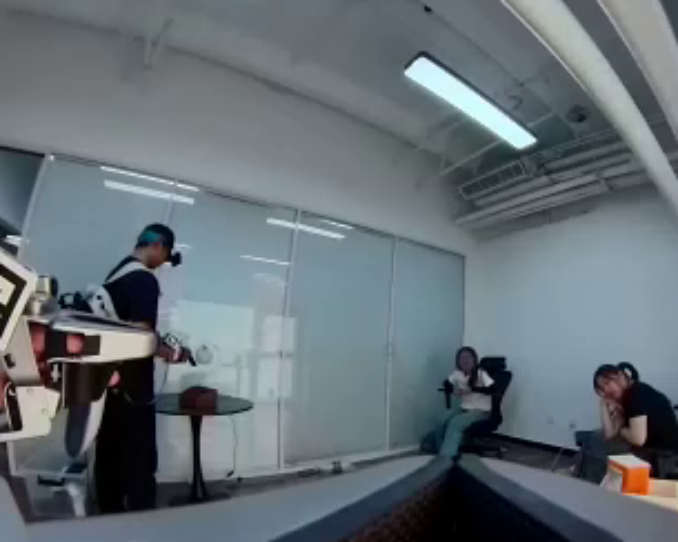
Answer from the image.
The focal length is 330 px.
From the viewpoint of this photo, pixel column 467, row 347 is 308 cm away.
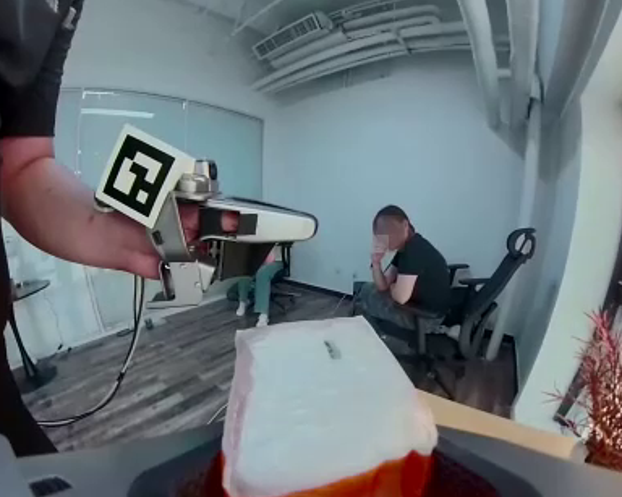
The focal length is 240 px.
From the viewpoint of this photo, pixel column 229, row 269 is 28 cm away.
